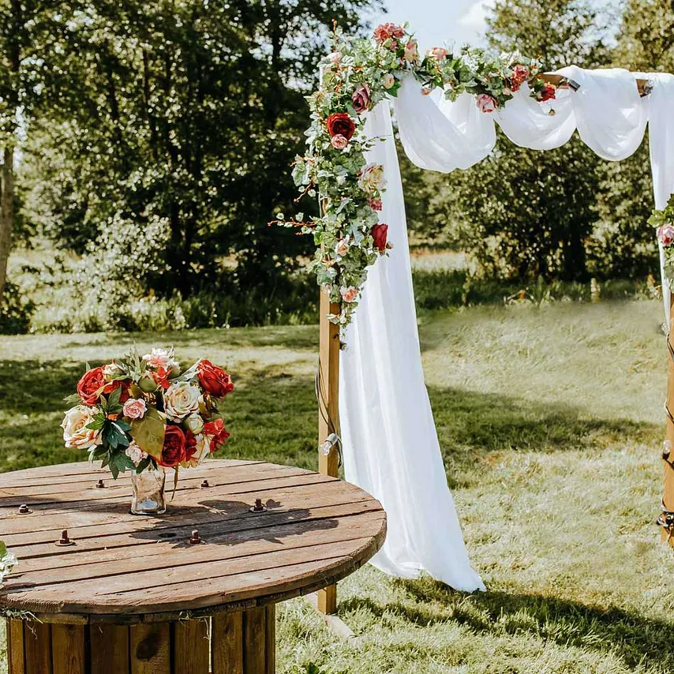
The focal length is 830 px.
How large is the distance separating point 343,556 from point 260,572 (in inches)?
8.7

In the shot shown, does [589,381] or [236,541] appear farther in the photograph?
[589,381]

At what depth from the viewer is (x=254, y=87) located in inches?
416

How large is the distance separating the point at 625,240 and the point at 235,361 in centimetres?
492

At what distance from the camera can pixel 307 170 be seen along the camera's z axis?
322 centimetres

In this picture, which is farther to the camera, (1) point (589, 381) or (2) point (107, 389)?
(1) point (589, 381)

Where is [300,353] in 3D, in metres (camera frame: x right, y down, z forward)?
(-0.36, 0.16, 8.27)

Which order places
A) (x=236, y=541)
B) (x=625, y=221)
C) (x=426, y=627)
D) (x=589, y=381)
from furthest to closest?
(x=625, y=221) > (x=589, y=381) > (x=426, y=627) > (x=236, y=541)

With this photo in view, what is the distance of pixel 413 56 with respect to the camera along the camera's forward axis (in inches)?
131

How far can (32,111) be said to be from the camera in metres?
7.38

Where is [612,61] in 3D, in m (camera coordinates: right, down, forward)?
(3.16, -3.16, 9.56)

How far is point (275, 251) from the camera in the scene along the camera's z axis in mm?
10492

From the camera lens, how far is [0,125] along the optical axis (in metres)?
7.02

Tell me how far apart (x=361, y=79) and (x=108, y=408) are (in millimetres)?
1715

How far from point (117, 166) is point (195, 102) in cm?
126

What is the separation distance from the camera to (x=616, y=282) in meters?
9.49

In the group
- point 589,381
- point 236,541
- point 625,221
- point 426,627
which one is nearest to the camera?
point 236,541

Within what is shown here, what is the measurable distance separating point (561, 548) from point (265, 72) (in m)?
8.02

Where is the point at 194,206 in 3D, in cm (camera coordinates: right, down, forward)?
(-179, -164, 1045)

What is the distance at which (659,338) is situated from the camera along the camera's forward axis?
820cm

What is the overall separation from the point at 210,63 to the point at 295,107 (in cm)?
119

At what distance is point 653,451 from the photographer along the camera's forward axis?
19.5 ft
